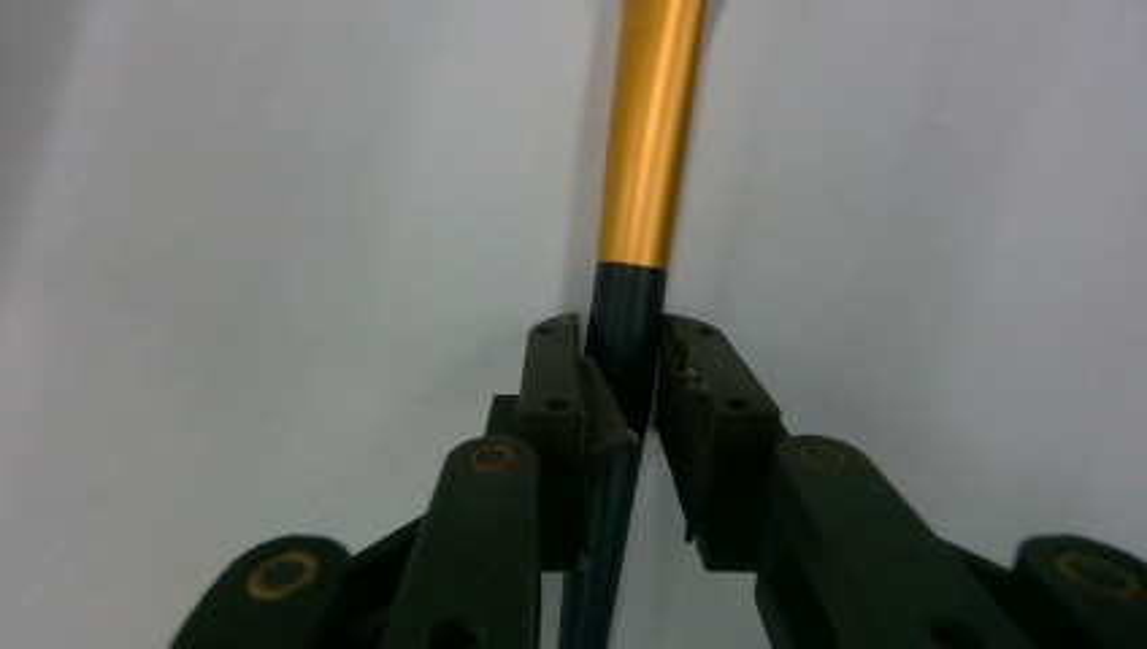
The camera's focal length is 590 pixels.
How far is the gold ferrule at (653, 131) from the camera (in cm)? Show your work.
Actual span: about 1.1 cm
Opposite edges: (612, 126), (684, 135)
Span in the image = sqrt((684 - 612)^2 + (135 - 126)^2) = 73 px
Distance = focal length * actual span / span in the image = 590 * 1.1 / 73 = 8.9 cm
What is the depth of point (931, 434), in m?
0.11
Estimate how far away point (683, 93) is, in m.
0.09
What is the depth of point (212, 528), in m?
0.11
